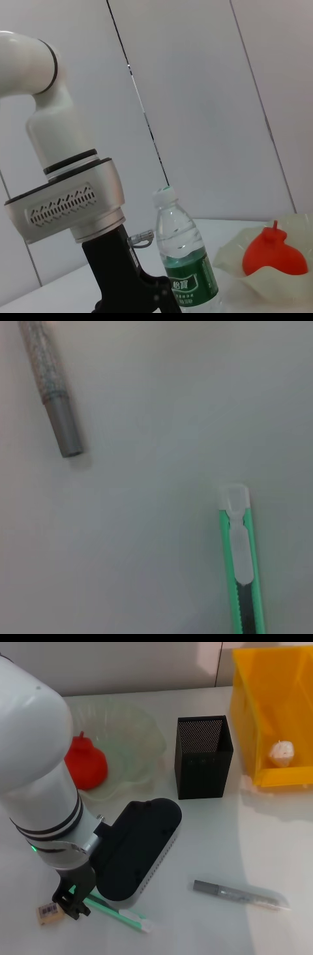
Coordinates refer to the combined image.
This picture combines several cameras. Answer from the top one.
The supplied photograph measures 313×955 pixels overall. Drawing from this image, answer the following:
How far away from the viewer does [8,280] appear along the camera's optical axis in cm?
89.3

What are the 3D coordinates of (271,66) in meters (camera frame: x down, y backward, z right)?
(-0.162, -0.711, 0.207)

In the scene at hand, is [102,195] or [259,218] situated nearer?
[102,195]

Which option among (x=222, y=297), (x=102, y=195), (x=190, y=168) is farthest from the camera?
(x=190, y=168)

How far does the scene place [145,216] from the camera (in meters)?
1.064

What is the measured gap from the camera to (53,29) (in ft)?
3.202

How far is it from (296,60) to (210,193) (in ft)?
1.339

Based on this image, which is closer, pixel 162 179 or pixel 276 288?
pixel 276 288

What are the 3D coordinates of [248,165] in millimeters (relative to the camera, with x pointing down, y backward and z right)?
(19, -838, 196)

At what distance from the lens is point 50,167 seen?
0.394m

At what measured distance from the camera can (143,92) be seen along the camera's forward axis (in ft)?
3.461

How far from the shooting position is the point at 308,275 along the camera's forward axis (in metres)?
0.442

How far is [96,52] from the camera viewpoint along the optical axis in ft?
3.364

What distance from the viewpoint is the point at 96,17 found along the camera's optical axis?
103.1cm

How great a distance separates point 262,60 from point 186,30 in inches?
8.19

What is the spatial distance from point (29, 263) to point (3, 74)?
2.160ft

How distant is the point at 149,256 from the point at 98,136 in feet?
1.100
